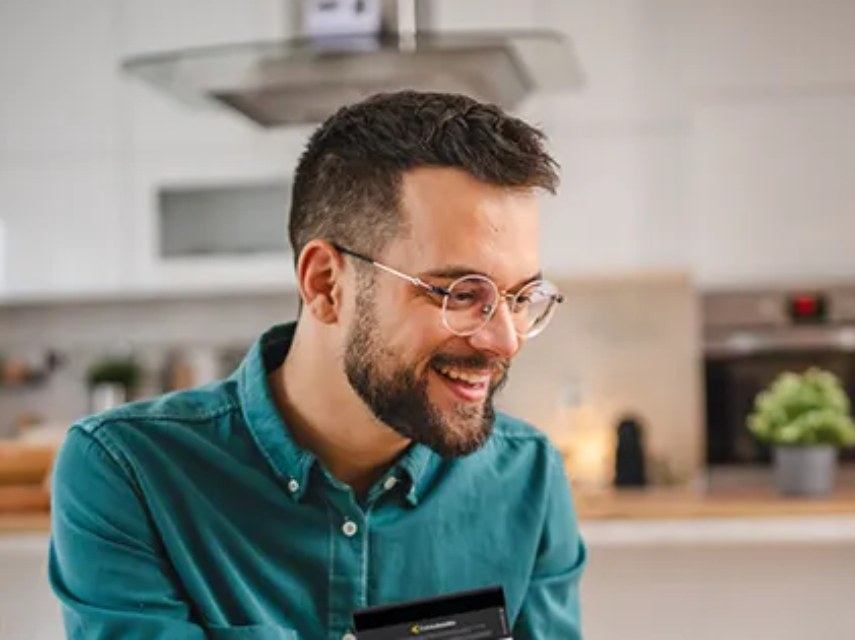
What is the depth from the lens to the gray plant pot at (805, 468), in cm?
334.2
